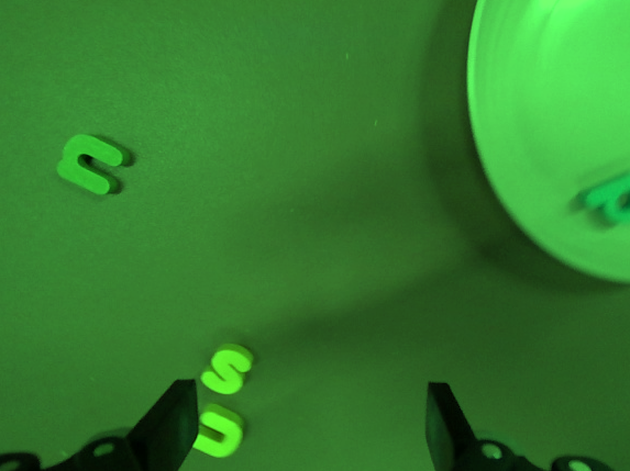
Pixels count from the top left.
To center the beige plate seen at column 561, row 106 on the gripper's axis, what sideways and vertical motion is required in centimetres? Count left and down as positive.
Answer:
(-11.7, -11.9)
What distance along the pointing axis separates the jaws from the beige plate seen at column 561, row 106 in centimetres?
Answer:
5.5
